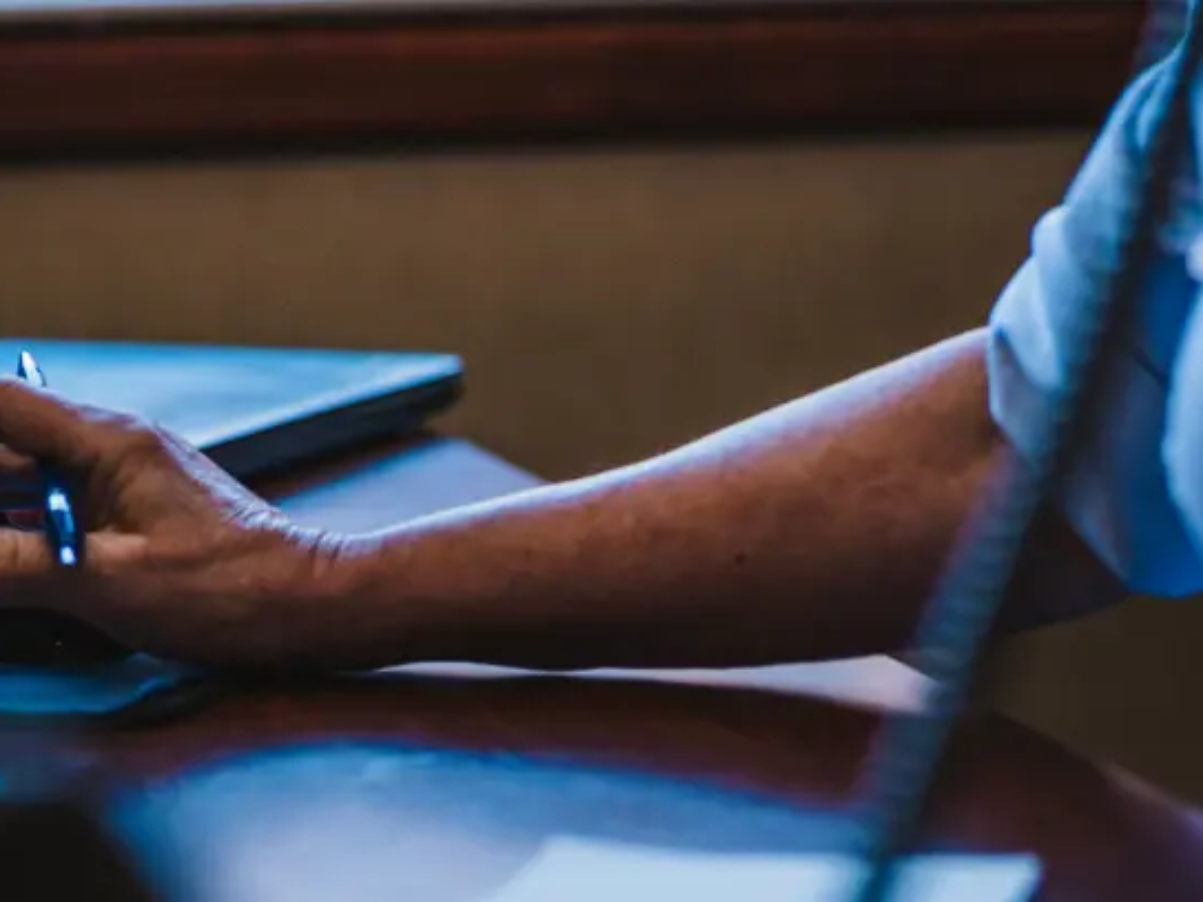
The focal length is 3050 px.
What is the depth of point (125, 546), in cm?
116.0
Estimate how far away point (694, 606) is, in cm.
117.5
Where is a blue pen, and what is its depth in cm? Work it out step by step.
Pixel: (56, 493)
Opposite edges: (27, 353), (72, 566)
Span in pixels = sqrt((72 - 27)^2 + (566 - 353)^2) = 218 px
Actual span: about 8.2 cm
Depth = focal length * actual span / span in pixels = 3050 * 8.2 / 218 = 114.7 cm
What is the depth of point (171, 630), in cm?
116.0
